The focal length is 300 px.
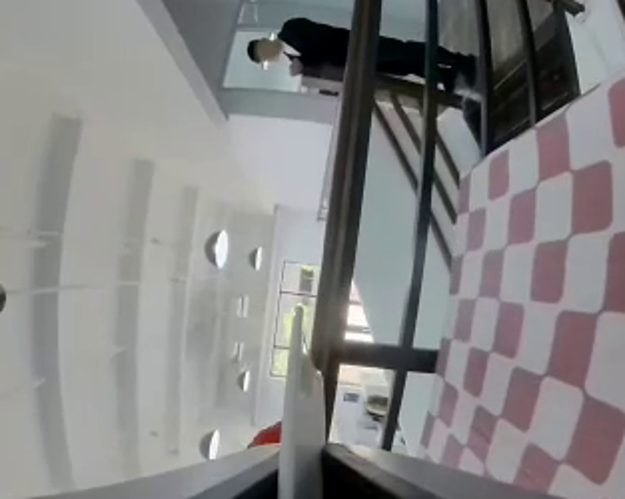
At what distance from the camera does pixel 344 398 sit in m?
5.792

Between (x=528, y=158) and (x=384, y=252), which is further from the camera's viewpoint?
(x=384, y=252)

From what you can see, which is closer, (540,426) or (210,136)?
(540,426)

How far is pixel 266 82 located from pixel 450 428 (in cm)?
398.0

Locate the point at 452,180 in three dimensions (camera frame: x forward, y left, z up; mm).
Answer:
(2251, -1083, 557)

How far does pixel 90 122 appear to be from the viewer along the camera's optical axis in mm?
2821

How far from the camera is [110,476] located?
3157mm

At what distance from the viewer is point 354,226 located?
2.329 feet

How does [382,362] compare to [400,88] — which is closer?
[382,362]

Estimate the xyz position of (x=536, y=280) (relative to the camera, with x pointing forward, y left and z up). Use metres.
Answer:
(0.365, -0.312, -0.035)

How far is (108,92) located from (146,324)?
130.19 inches

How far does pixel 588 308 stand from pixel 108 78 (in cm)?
307.9

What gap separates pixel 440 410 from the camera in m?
0.545

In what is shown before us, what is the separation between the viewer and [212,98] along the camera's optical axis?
281.6cm

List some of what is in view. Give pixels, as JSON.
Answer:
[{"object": "plate", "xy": [296, 432]}]

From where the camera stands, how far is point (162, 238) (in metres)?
4.457

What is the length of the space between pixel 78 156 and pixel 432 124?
3.476 meters

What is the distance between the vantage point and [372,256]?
2173 millimetres
